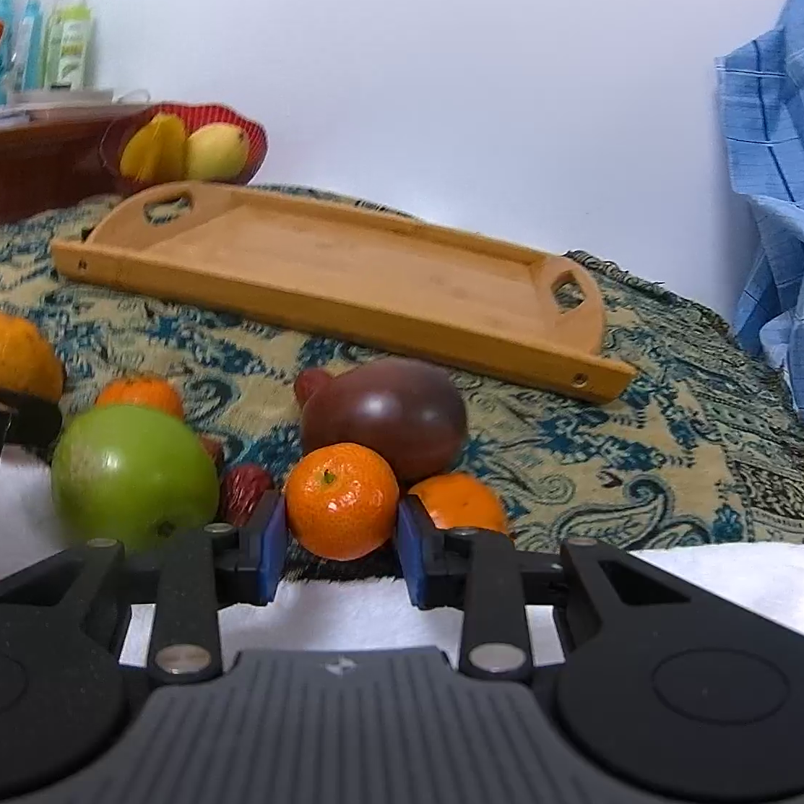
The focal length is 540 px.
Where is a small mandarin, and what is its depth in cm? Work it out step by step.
Position in the image: (342, 501)
Opposite edges: (335, 444), (351, 560)
Span in the image = √((351 - 335)² + (560 - 444)²) = 117 px
Real span ≈ 3.2 cm
Distance = focal length · real span / span in the image = 540 · 3.2 / 117 = 14.8 cm
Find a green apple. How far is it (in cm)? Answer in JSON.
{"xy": [133, 474], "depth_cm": 15.4}
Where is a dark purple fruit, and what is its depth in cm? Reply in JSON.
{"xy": [386, 420], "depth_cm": 18.6}
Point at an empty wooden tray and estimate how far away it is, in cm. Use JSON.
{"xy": [349, 305], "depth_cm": 29.8}
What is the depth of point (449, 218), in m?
0.790
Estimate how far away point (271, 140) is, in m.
0.806
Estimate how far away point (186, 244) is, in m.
0.404
